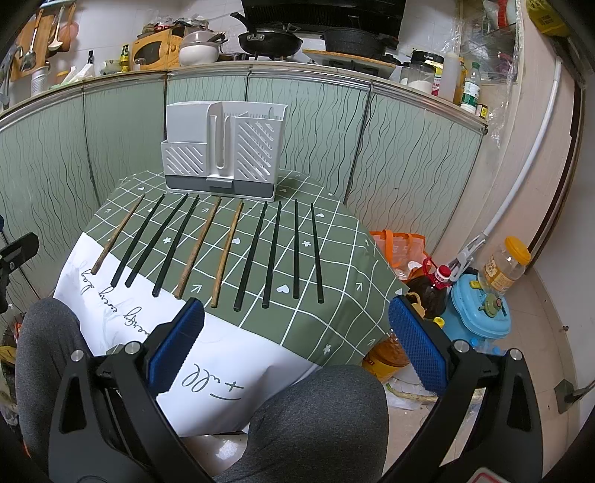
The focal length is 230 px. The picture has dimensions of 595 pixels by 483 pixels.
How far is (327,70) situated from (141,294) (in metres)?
0.80

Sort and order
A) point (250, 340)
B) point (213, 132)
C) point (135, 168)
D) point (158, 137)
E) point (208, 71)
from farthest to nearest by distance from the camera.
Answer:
point (158, 137) > point (135, 168) > point (208, 71) > point (213, 132) > point (250, 340)

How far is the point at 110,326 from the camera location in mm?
181

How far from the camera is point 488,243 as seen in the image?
1.854ft

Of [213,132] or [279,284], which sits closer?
[279,284]

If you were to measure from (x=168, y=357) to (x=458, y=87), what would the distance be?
3.297ft

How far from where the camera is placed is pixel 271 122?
347 mm

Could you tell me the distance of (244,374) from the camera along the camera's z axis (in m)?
0.19

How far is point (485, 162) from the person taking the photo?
0.54 metres

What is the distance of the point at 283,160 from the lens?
84.9 cm

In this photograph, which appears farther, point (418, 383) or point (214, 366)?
point (418, 383)

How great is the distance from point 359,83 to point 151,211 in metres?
0.71

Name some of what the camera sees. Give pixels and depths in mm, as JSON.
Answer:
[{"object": "white holder", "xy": [223, 149], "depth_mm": 378}, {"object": "green checked cloth", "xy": [335, 260], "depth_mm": 329}]

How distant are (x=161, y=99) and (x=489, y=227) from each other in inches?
55.90

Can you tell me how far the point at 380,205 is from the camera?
2.680 feet

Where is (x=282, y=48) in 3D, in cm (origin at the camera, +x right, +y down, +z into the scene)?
(-6.3, -88.8, 80.3)

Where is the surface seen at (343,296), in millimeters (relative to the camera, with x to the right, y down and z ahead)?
(62, 76, 282)

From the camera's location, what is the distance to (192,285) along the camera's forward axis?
259mm
